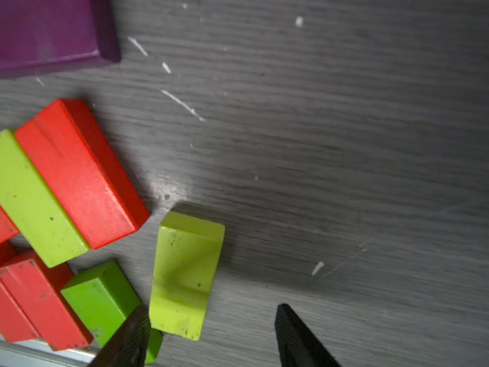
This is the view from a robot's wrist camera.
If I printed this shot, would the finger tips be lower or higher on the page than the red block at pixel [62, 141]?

lower

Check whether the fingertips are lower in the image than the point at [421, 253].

yes

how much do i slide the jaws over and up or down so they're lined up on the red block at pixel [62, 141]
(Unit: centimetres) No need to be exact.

6 cm left / 7 cm up

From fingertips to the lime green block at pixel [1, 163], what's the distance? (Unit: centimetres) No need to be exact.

11 cm

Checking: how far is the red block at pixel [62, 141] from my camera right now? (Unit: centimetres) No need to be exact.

9 cm

